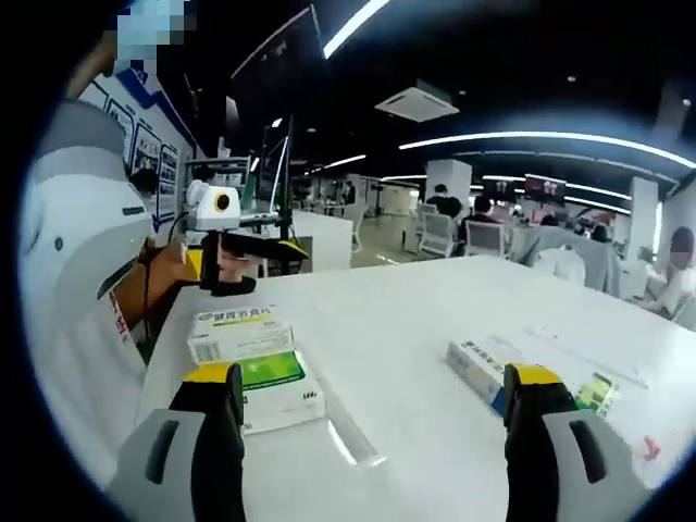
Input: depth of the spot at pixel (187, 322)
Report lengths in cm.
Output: about 28.9 cm
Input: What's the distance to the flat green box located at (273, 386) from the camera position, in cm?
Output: about 17.2 cm
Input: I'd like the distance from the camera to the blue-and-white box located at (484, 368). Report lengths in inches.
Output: about 8.5 in
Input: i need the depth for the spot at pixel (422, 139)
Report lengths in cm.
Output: about 412.9 cm
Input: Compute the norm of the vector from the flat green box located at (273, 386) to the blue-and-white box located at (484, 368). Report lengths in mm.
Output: about 216 mm
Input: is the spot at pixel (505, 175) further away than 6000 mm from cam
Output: no
